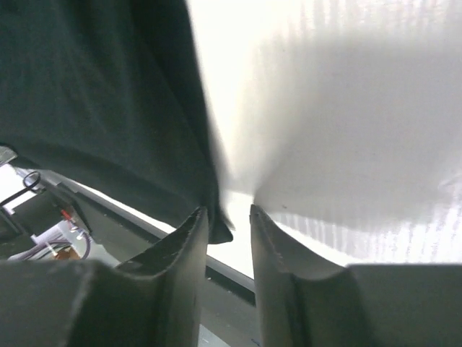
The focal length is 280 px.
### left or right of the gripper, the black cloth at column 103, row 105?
left

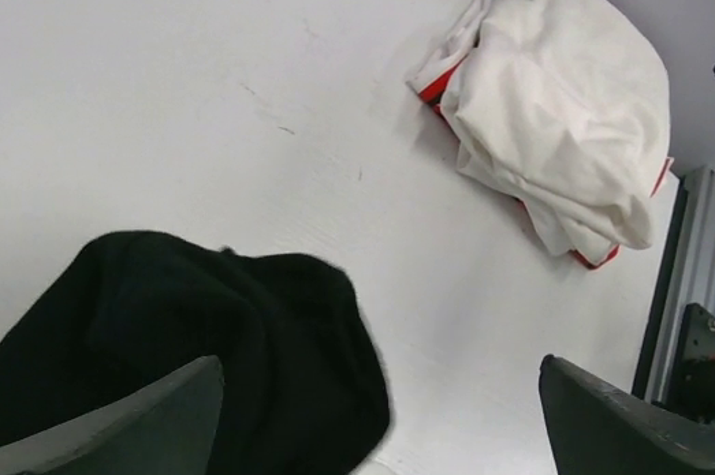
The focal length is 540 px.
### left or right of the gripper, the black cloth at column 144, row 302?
left

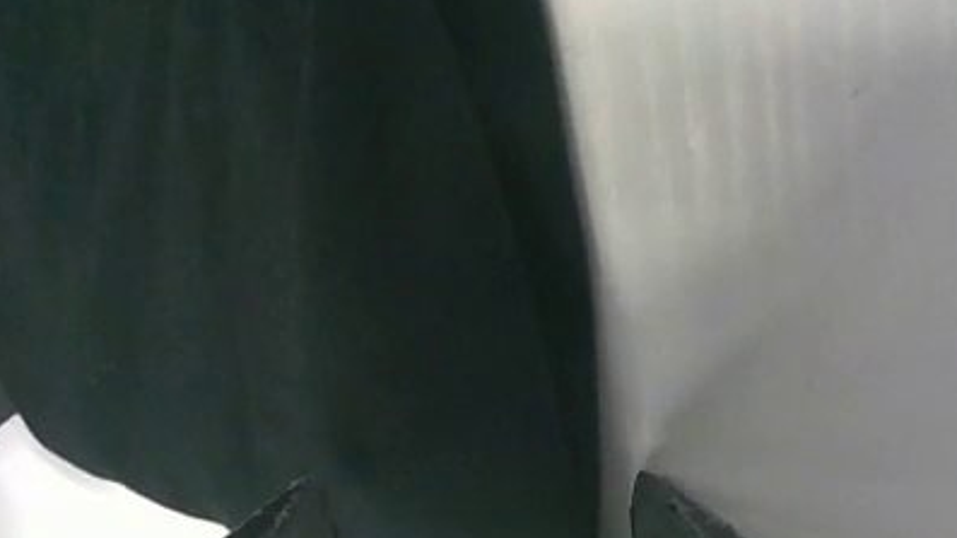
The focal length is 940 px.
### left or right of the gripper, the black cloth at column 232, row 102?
left

